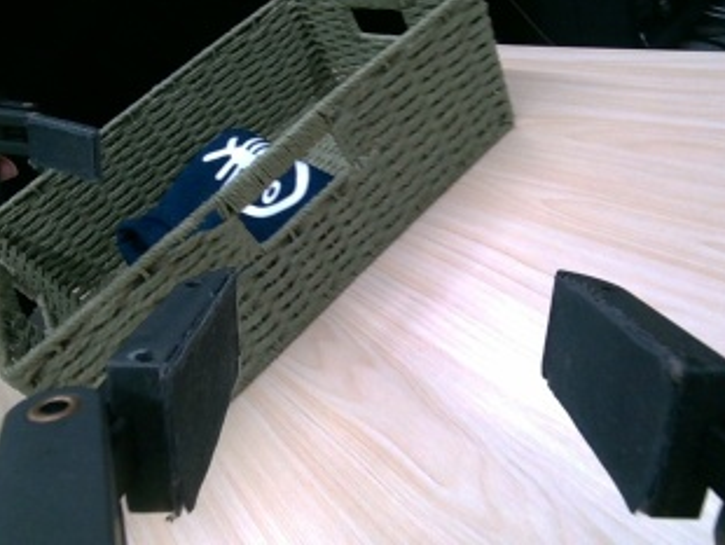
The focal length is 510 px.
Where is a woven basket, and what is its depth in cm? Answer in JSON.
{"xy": [373, 106], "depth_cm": 33.1}
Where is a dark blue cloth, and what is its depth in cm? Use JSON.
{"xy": [235, 148], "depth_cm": 47.1}
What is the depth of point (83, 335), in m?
0.27
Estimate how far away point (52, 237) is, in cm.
47.9
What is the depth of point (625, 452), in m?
0.08
